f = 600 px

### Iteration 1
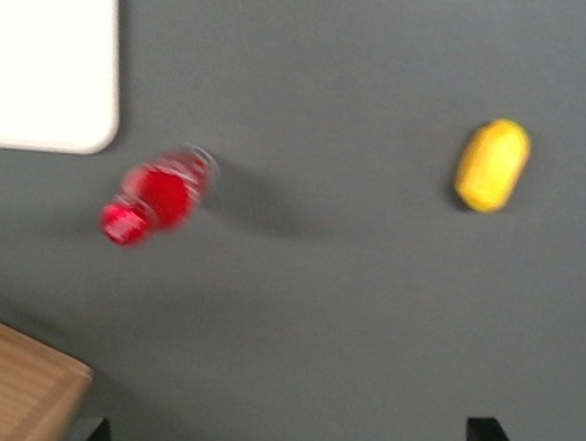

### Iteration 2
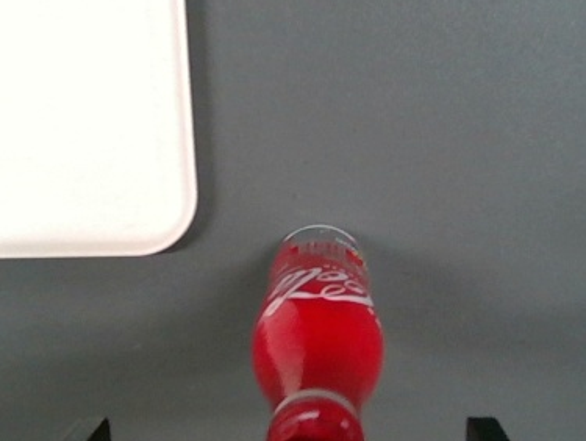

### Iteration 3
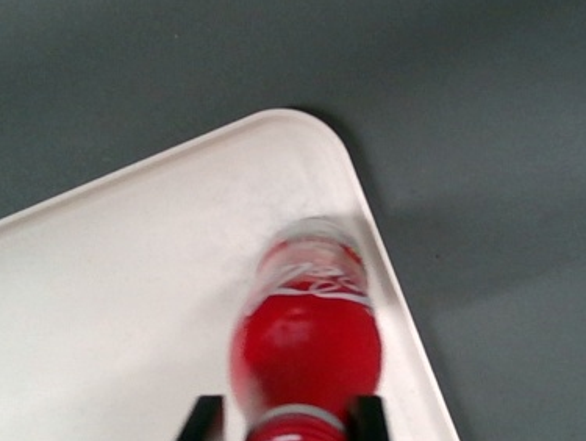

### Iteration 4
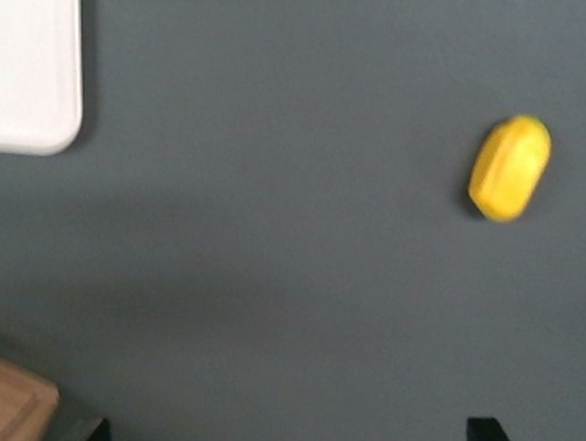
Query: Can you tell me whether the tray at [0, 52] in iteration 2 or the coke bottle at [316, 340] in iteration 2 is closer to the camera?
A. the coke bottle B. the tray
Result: A.
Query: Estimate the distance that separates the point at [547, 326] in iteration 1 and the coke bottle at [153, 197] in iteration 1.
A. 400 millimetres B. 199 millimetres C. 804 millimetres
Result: A.
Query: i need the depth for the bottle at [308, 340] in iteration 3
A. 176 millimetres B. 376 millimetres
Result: A.
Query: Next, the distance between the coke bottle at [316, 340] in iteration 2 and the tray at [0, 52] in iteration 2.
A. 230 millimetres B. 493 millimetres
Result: A.
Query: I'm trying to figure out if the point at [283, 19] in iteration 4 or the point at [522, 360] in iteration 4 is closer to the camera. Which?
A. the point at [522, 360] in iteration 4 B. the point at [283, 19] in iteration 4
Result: B.
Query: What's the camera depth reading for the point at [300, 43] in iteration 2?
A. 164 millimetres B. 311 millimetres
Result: B.
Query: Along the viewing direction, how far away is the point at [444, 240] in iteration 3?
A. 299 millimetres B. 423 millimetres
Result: A.
